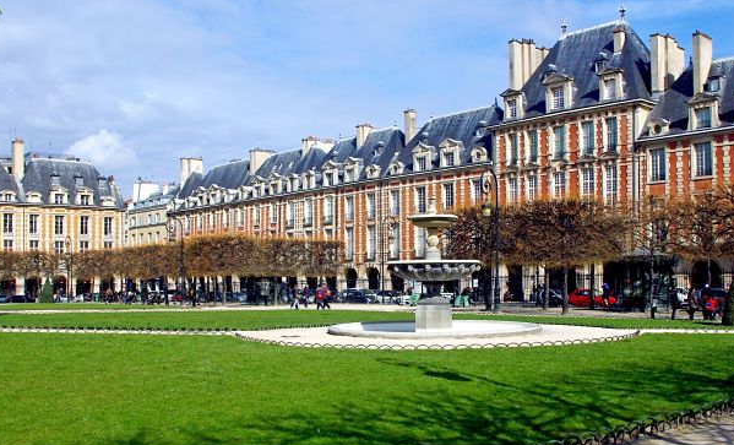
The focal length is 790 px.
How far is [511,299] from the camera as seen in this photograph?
45.7m

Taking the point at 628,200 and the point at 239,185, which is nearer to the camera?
the point at 628,200

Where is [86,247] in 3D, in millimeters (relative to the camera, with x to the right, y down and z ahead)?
(-27690, 2423, 78063)

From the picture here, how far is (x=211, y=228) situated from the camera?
7500 centimetres

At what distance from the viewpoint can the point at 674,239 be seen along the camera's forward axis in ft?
112

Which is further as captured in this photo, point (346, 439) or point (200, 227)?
point (200, 227)

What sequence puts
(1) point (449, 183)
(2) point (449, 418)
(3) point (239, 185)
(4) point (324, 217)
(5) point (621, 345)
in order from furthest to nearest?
(3) point (239, 185), (4) point (324, 217), (1) point (449, 183), (5) point (621, 345), (2) point (449, 418)

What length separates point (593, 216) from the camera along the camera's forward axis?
116 feet

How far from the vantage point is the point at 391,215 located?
56751mm

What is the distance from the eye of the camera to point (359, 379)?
10.6m

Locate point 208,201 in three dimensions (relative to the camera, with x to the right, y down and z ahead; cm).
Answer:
(-1524, -200, 7651)

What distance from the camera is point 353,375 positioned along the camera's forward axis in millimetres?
11000

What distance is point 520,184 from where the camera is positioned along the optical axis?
155 feet

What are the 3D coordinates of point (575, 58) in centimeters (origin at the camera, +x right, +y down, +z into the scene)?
(1227, -966, 4723)

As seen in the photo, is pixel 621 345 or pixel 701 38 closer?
pixel 621 345

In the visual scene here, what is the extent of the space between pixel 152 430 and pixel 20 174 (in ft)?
245

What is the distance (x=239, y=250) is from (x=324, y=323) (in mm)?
26093

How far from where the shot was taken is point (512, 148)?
48.3m

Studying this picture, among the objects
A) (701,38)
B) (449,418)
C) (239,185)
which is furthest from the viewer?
(239,185)

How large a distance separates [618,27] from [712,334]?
99.4ft

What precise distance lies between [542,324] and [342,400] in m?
15.5

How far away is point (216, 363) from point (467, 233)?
28.9 meters

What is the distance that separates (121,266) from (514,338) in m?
50.7
